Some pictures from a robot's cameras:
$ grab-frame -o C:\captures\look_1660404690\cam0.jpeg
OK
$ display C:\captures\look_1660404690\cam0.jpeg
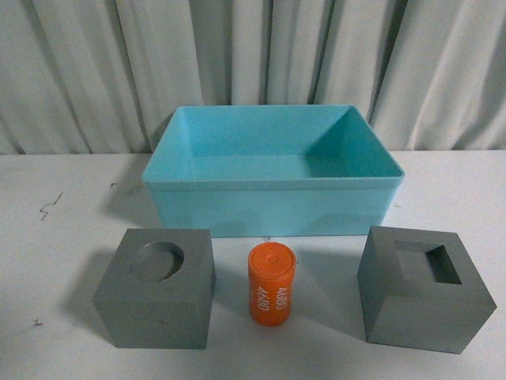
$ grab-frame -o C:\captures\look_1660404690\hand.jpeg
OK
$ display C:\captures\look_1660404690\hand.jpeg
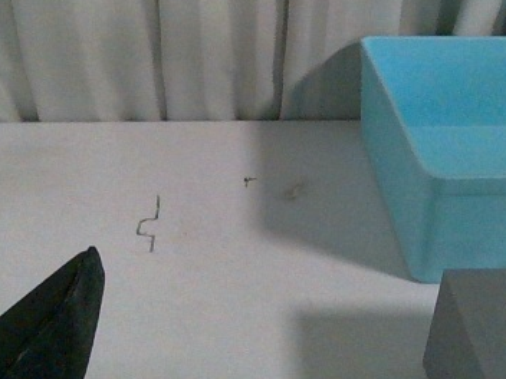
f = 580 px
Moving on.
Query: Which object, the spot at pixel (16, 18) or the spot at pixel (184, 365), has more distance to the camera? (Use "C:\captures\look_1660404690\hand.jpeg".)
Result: the spot at pixel (16, 18)
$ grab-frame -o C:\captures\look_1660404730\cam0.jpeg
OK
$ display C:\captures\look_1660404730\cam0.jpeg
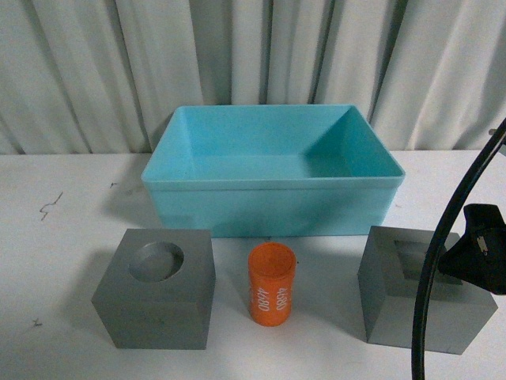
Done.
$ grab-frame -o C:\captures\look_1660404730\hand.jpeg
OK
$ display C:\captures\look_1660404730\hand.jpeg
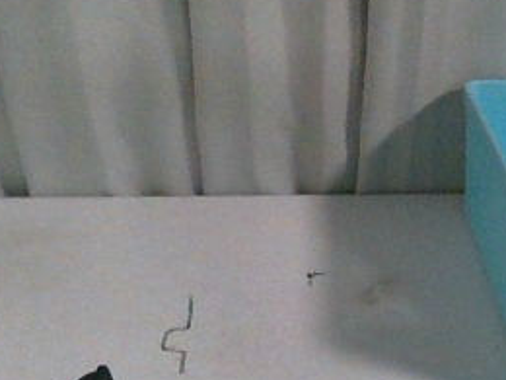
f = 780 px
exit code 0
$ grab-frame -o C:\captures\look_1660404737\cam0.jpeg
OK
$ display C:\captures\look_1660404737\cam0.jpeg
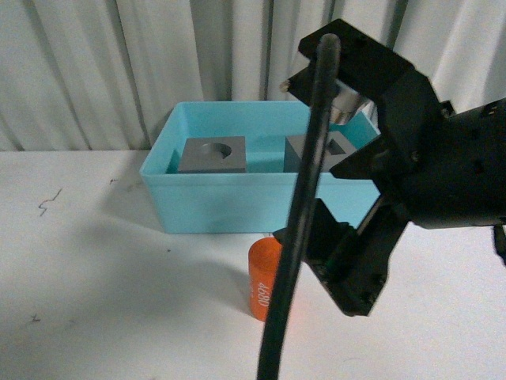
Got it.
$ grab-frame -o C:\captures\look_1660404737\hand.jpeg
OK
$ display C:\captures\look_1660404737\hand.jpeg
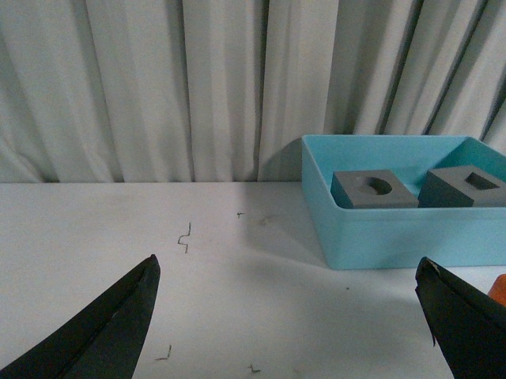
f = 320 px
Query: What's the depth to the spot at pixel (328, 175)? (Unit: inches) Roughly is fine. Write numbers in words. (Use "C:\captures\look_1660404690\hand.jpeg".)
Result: twenty-one inches
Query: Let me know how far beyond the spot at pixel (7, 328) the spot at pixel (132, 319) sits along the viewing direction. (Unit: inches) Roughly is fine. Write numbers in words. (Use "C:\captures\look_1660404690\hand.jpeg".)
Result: thirteen inches
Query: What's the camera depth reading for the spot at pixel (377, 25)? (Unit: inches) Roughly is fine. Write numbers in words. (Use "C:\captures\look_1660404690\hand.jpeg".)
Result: twenty-one inches
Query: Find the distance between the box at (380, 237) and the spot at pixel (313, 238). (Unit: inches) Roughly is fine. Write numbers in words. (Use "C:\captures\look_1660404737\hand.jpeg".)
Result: five inches
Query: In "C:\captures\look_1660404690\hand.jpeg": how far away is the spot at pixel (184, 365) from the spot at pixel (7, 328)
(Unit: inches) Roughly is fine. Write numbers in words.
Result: twelve inches
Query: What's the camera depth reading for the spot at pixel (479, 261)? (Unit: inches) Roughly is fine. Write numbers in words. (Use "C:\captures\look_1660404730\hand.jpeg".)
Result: twenty-one inches
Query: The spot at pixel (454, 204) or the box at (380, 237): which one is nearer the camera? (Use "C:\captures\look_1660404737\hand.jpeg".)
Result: the box at (380, 237)
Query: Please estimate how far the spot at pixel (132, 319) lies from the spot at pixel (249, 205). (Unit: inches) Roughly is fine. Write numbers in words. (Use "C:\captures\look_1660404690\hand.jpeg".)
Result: six inches
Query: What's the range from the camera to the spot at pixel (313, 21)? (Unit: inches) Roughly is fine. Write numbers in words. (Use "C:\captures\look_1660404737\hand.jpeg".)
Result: eighteen inches
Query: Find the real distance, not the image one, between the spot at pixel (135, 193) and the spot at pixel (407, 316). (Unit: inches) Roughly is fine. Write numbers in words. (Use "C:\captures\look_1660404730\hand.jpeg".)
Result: ten inches
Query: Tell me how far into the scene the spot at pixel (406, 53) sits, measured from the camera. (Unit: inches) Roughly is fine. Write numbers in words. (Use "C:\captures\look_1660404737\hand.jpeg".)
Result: twenty inches
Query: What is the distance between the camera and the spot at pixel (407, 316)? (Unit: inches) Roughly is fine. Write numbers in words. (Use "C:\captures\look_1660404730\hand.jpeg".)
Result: nineteen inches
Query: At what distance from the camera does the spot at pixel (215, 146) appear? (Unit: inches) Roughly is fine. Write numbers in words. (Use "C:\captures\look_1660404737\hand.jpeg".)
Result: twenty-two inches
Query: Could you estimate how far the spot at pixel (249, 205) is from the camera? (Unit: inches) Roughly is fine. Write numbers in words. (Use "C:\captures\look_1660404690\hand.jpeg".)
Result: twenty inches
